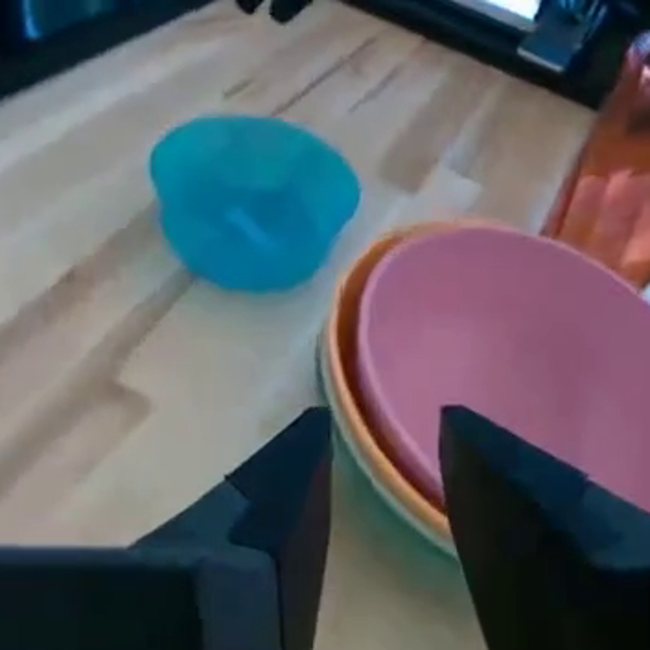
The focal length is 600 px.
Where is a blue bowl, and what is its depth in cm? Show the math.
Location: (258, 186)
Opposite edges: (161, 203), (358, 203)
Size in the image = 358 − 161 = 197 px
Actual size ≈ 12.1 cm
Distance = focal length × actual size / size in the image = 600 × 12.1 / 197 = 36.9 cm
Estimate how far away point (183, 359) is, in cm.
31.3
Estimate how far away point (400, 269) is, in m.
0.255
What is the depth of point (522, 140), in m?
0.536
